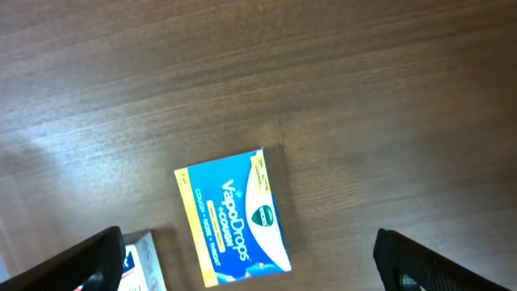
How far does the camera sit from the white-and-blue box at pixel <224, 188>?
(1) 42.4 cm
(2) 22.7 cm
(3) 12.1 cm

2

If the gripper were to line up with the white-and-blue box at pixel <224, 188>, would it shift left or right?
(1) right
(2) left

2

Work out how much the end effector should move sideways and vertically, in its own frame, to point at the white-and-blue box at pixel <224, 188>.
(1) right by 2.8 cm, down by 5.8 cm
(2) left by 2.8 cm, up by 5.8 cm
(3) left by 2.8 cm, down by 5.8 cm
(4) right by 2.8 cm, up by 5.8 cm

3

